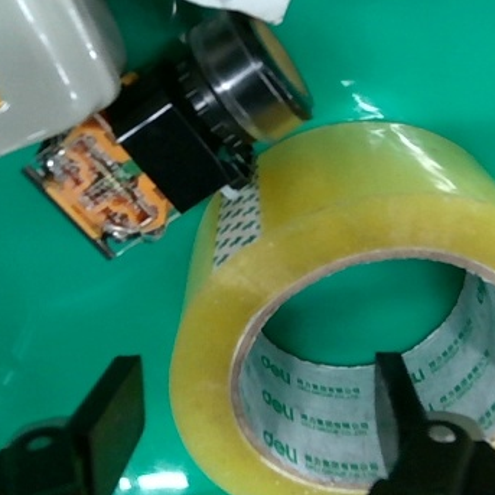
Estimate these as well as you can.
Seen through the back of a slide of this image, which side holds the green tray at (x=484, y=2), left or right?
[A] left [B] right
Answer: [A]
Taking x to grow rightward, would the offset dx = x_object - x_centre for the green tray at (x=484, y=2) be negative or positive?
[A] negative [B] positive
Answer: [B]
